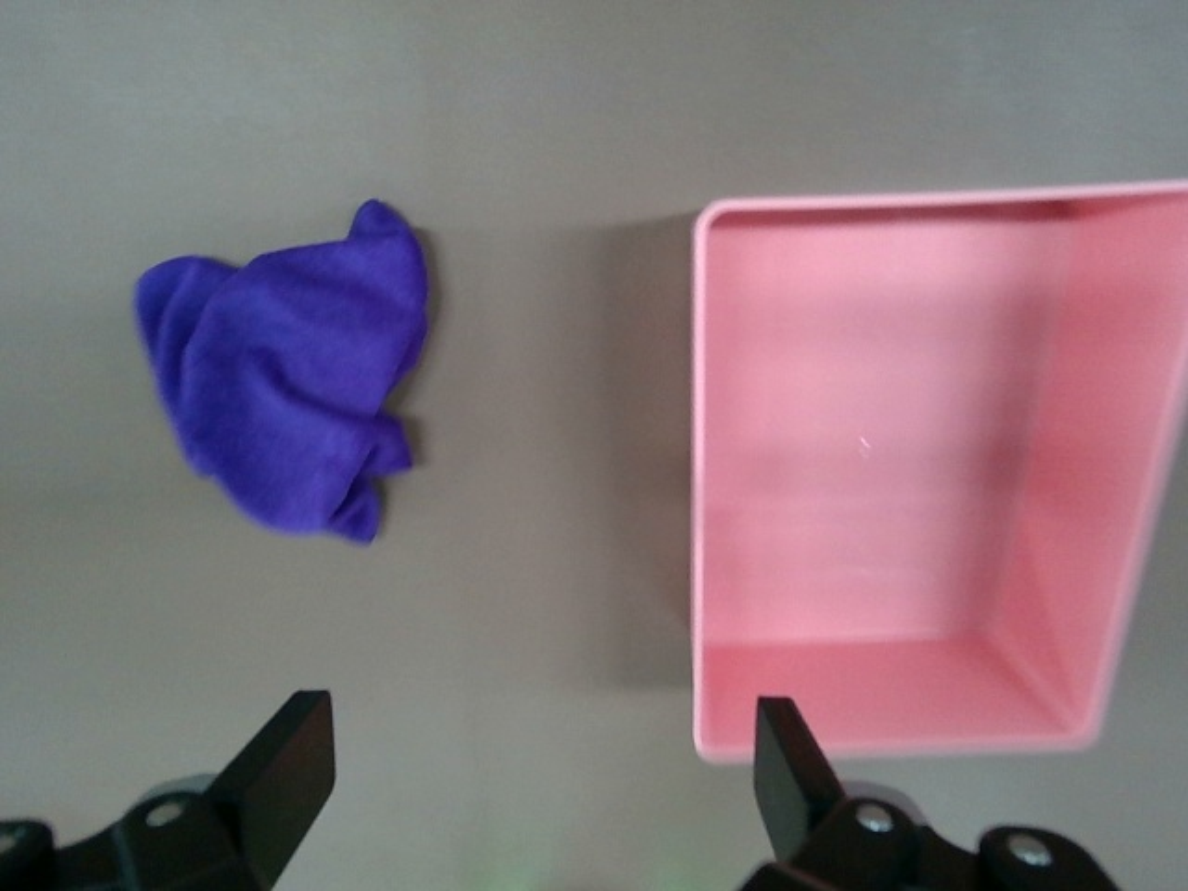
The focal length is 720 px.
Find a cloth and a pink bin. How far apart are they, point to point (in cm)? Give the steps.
Cloth: at (279, 357), depth ≈ 42.4 cm
Pink bin: at (938, 379), depth ≈ 44.5 cm
Offset across the image ≈ 40.1 cm
Depth offset = 44.5 − 42.4 = 2.1 cm
Straight-line distance = √(offset across the image² + depth offset²) = √(40.1² + 2.1²) = 40.2 cm
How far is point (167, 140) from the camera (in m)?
0.40
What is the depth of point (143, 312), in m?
0.42
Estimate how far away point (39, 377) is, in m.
0.45
